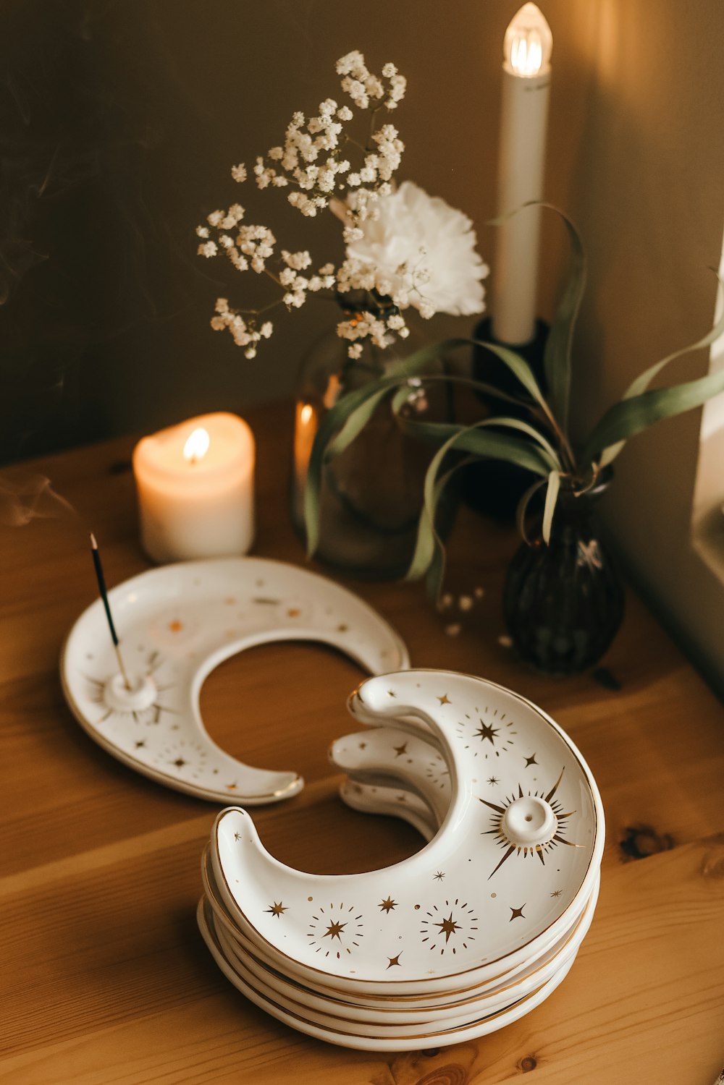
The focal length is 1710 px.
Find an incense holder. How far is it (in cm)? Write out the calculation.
Position in the image: (191, 649)
Edge pixels: (74, 714), (360, 600)
Size in pixels = sqrt((360 - 74)^2 + (714 - 600)^2) = 308 px
Actual size ≈ 13.8 cm
Depth = focal length * actual size / size in pixels = 1710 * 13.8 / 308 = 76.6 cm
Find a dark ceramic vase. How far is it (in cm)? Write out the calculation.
Position in the image: (565, 590)
Edge pixels: (552, 673), (581, 495)
Size in pixels = sqrt((581 - 552)^2 + (673 - 495)^2) = 180 px
Actual size ≈ 7.8 cm
Depth = focal length * actual size / size in pixels = 1710 * 7.8 / 180 = 74.1 cm
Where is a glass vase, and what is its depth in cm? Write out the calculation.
Position in the image: (367, 462)
Edge pixels: (334, 328), (376, 577)
Size in pixels = sqrt((376 - 334)^2 + (577 - 328)^2) = 253 px
Actual size ≈ 11.6 cm
Depth = focal length * actual size / size in pixels = 1710 * 11.6 / 253 = 78.4 cm
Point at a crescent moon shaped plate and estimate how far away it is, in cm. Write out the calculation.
Position in the image: (452, 879)
Edge pixels: (269, 960), (582, 762)
Size in pixels = sqrt((582 - 269)^2 + (960 - 762)^2) = 370 px
Actual size ≈ 13.5 cm
Depth = focal length * actual size / size in pixels = 1710 * 13.5 / 370 = 62.4 cm
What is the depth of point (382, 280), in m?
0.686
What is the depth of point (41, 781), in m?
0.719
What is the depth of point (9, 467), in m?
0.846
